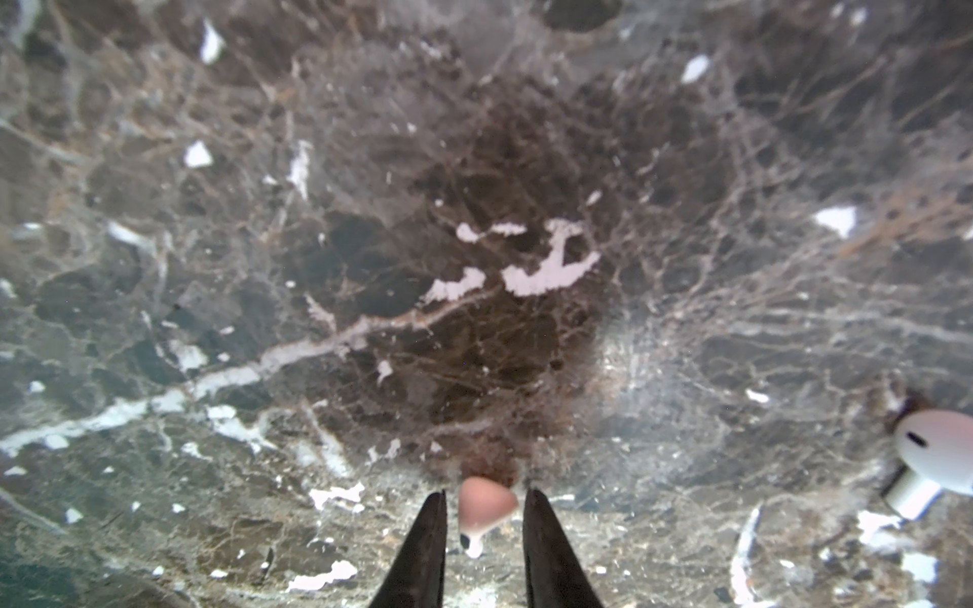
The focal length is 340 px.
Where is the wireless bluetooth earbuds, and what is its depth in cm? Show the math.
Pixel: (484, 508)
Edges: (458, 495), (495, 527)
Size in pixels = √((495 − 458)² + (527 − 495)²) = 49 px
Real size ≈ 1.3 cm
Distance = focal length × real size / size in pixels = 340 × 1.3 / 49 = 9.0 cm
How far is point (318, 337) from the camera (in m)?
0.088
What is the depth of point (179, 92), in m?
0.069
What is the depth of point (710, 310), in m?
0.077
